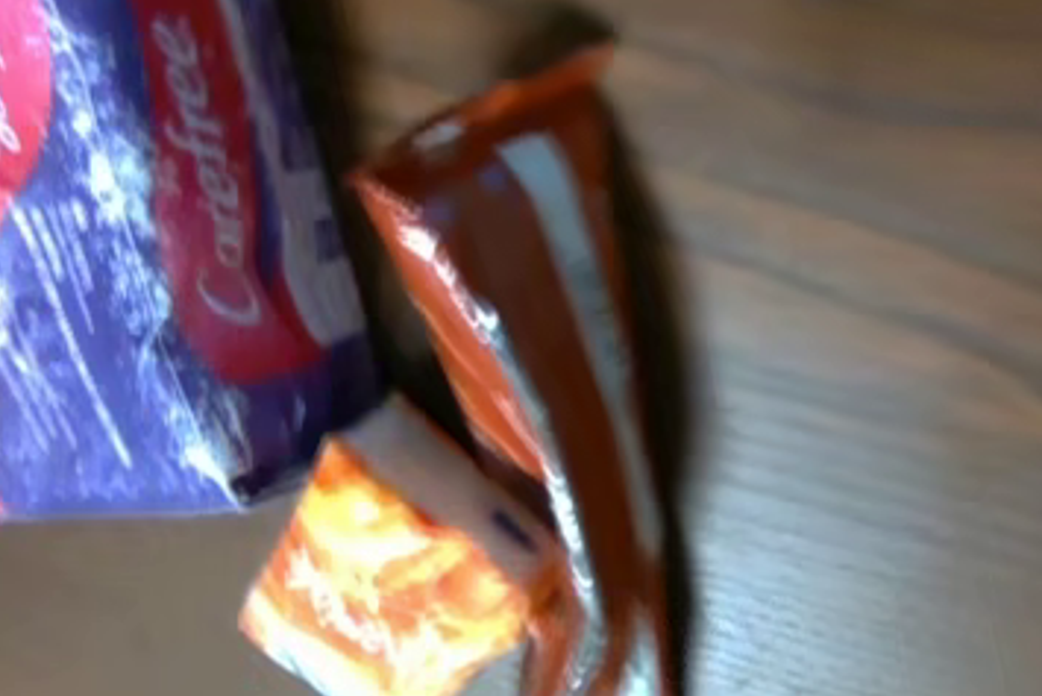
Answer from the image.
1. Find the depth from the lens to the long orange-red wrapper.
about 16.4 centimetres
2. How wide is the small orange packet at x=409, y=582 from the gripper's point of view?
about 5.1 centimetres
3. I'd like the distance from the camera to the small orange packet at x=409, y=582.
about 19.4 centimetres
